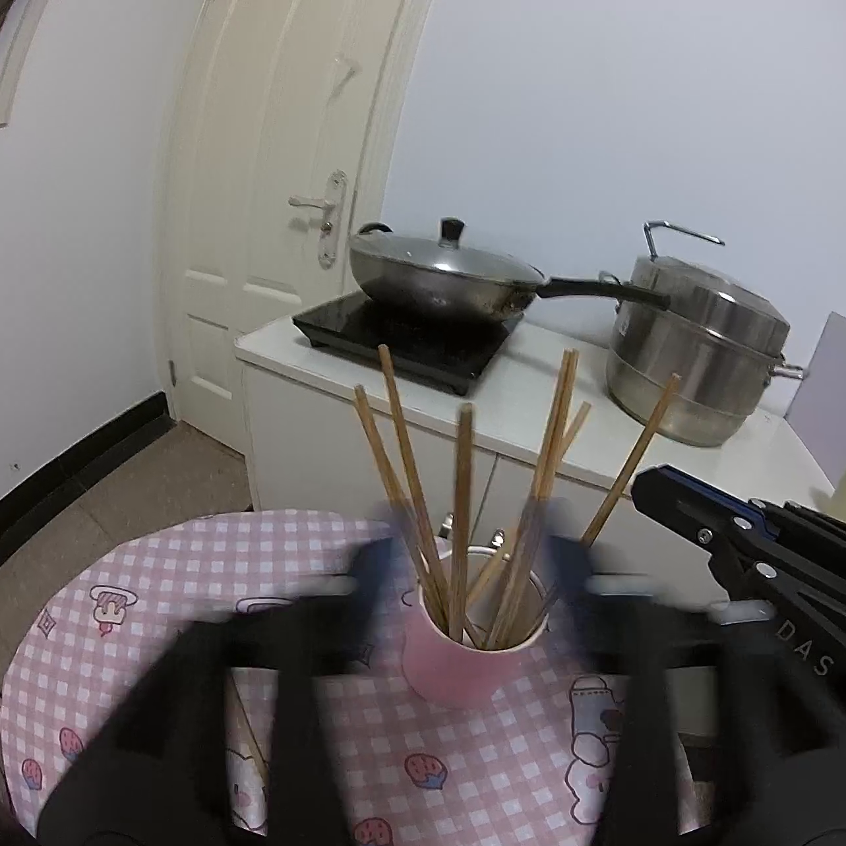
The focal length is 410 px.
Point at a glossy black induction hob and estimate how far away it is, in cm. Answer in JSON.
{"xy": [403, 330], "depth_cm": 56.9}
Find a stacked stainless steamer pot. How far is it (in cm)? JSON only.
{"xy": [698, 357], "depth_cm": 47.9}
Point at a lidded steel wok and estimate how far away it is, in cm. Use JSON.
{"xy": [443, 277], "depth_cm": 50.3}
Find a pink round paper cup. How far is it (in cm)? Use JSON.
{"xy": [460, 667], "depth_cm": 20.1}
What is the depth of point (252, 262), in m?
1.02
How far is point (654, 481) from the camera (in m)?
0.14
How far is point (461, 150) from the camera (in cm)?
75.1
